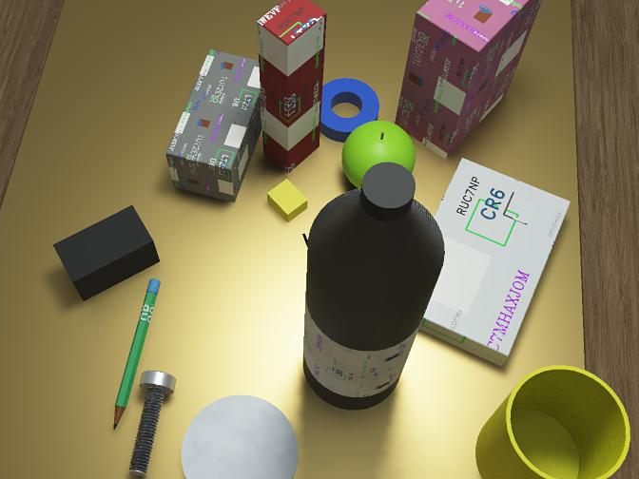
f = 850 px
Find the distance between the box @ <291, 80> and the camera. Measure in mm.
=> 708
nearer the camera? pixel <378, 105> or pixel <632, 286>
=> pixel <378, 105>
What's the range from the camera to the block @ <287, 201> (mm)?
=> 806
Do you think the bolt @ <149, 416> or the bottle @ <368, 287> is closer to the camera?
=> bottle
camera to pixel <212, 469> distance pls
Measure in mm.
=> 704
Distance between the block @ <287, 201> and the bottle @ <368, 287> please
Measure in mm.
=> 302
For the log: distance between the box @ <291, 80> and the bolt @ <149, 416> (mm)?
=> 305
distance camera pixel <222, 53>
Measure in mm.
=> 825
